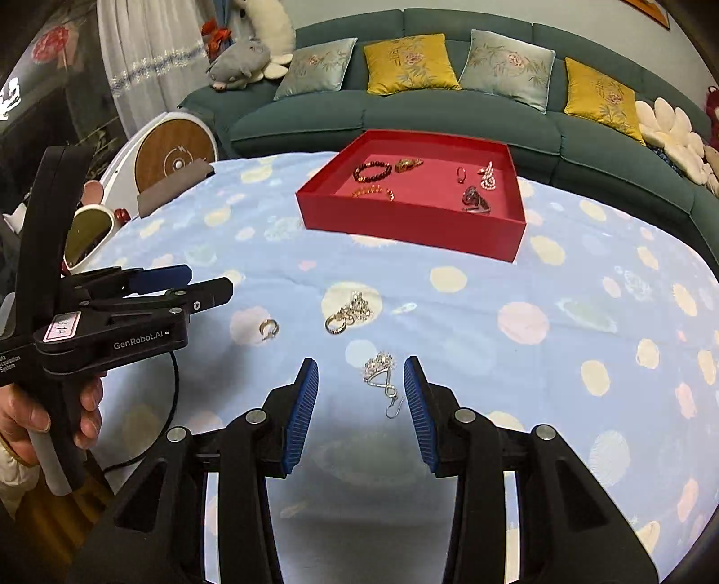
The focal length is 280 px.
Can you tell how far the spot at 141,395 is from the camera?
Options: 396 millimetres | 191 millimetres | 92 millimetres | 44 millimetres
191 millimetres
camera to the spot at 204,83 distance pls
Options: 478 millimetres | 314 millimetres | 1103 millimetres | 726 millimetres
1103 millimetres
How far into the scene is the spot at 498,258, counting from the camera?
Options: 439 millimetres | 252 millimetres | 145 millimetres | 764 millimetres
252 millimetres
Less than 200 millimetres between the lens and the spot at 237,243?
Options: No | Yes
No
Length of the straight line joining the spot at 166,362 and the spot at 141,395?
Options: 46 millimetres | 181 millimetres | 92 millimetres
46 millimetres
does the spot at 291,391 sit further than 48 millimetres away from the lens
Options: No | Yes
Yes
